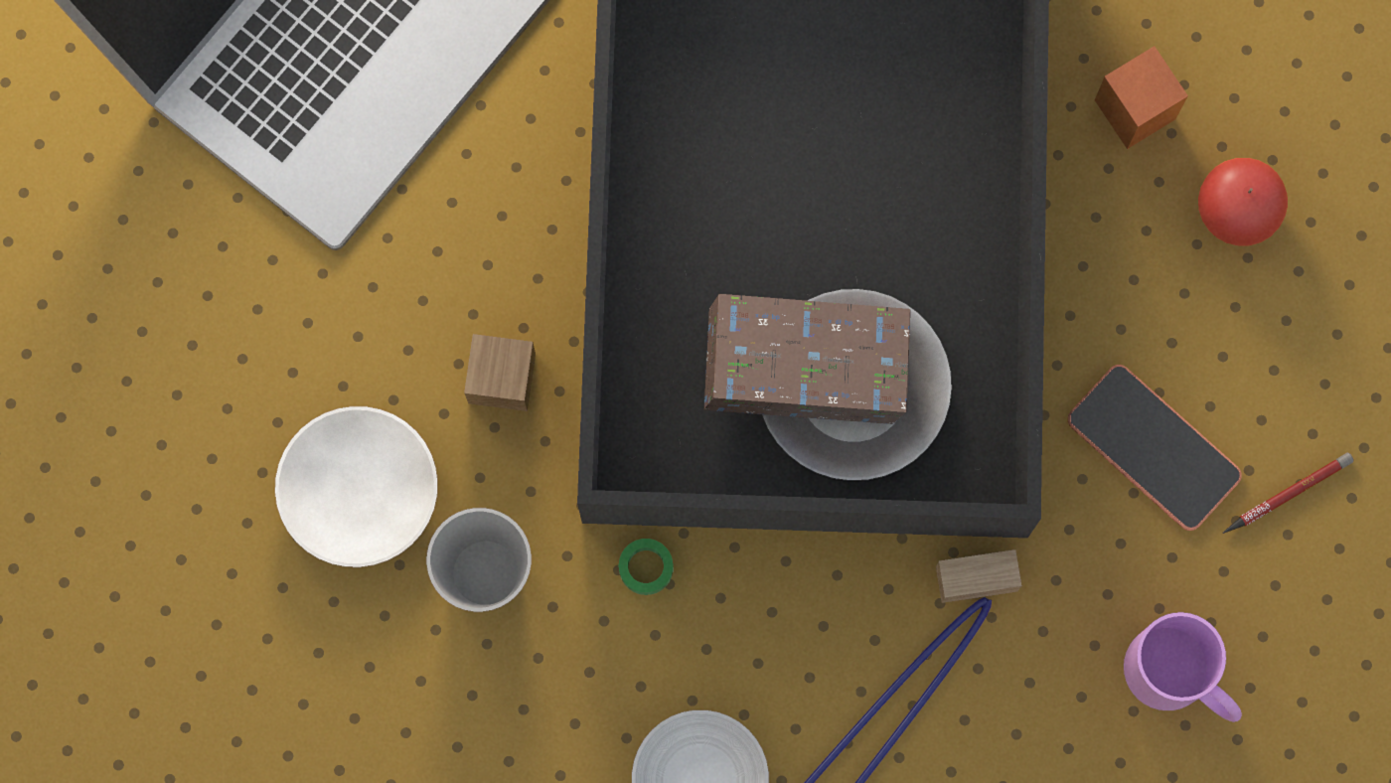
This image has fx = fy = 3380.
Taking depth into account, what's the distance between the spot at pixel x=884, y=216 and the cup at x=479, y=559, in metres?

0.48 meters

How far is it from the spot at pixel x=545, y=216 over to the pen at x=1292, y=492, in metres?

0.72 meters

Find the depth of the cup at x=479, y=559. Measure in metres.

3.02 meters

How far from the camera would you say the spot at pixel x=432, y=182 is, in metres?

3.09 meters

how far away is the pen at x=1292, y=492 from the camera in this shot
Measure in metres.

3.02 meters

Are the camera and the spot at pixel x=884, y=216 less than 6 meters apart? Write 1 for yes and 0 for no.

1

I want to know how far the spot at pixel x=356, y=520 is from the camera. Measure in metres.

3.03 meters

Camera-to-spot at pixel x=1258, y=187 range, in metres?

3.01 meters

